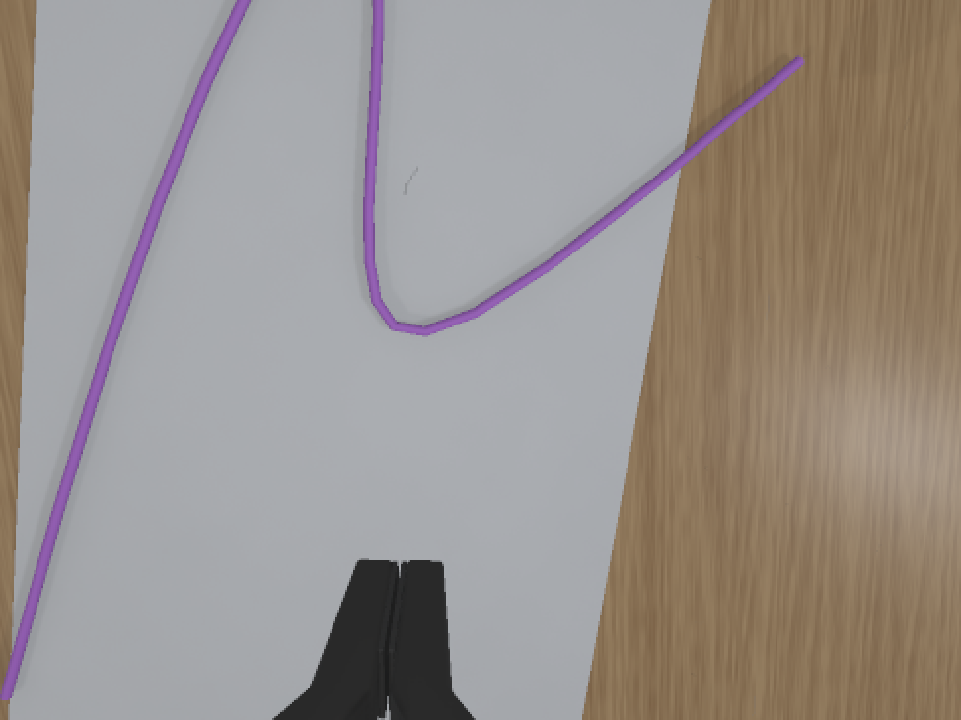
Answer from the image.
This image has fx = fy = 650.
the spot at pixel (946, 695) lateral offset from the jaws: 21.6 centimetres to the right.
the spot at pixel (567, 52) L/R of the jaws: Right.
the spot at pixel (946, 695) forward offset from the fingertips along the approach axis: 12.4 centimetres.
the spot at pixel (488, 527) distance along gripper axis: 10.3 centimetres.
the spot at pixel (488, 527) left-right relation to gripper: Right.
